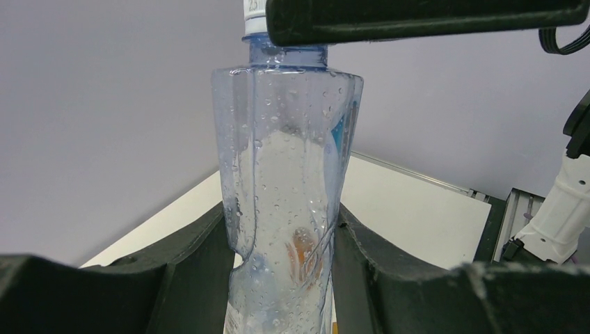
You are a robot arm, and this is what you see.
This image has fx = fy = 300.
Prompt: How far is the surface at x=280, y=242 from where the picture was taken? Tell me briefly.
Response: Somewhere near 10.5 centimetres.

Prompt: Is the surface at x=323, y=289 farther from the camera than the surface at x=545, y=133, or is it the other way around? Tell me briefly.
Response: The surface at x=545, y=133.

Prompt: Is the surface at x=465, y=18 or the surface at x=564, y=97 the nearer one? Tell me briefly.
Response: Closer: the surface at x=465, y=18

